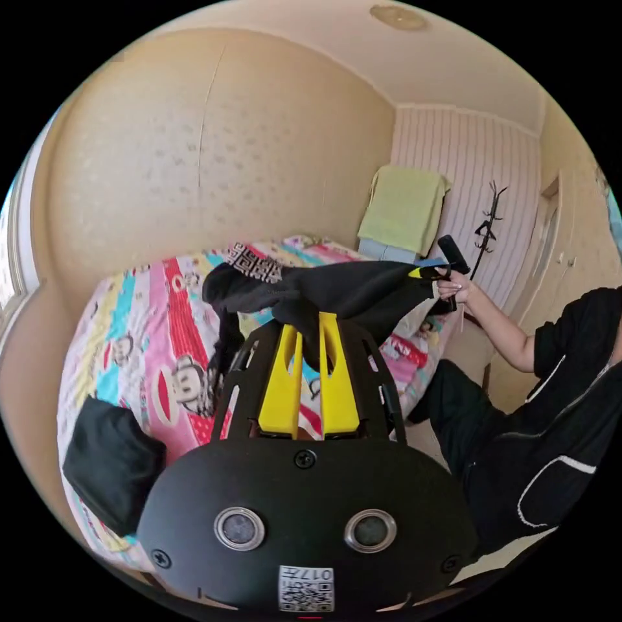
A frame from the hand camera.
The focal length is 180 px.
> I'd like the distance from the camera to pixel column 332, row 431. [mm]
approx. 61 millimeters
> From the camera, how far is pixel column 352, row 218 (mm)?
approx. 1975 millimeters
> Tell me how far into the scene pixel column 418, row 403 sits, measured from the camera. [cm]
approx. 61.9 centimeters
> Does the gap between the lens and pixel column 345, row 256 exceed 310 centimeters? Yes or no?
no
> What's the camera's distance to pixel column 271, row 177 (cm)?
approx. 119.1 centimeters
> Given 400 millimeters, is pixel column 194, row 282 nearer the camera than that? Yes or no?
no
